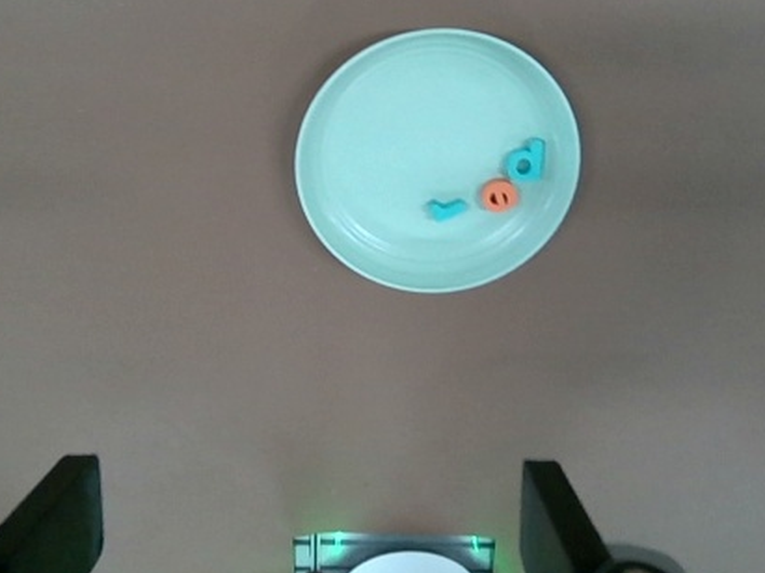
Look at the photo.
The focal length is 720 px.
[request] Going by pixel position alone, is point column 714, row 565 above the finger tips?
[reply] No.
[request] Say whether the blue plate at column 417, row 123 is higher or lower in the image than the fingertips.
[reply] Higher.
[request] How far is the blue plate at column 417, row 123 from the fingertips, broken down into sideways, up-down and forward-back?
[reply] Right by 51 millimetres, then up by 83 millimetres, then forward by 358 millimetres.
